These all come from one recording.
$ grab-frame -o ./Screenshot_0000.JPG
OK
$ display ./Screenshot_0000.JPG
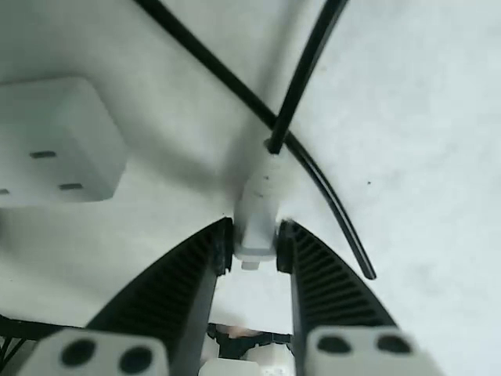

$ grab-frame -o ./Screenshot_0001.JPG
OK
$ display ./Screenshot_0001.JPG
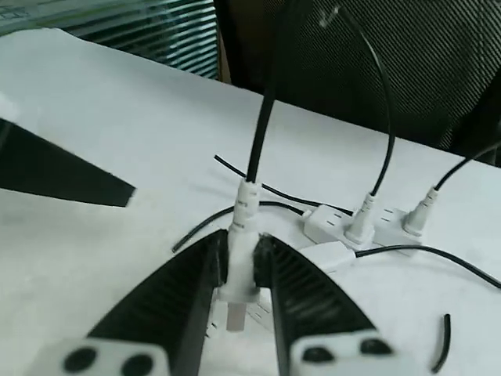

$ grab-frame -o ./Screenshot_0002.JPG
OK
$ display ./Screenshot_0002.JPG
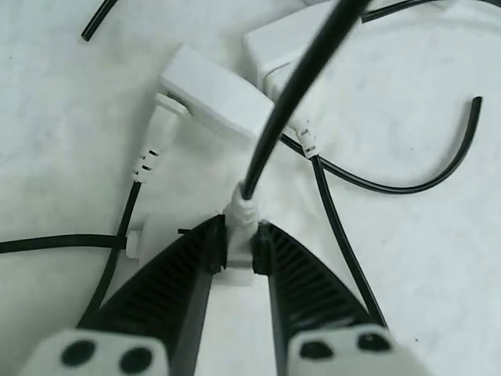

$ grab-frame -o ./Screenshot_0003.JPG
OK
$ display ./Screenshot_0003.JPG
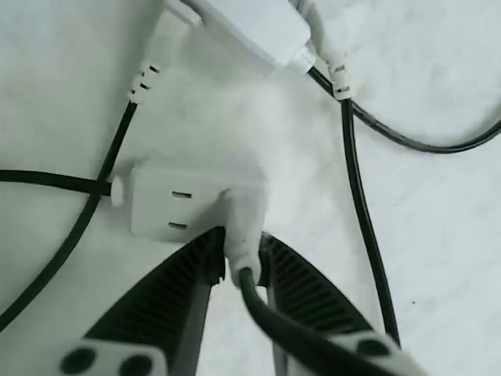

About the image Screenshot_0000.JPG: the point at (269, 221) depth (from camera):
11.8 cm.
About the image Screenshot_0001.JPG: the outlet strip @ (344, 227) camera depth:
27.2 cm.
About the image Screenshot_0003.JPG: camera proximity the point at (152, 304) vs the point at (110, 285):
The point at (152, 304).
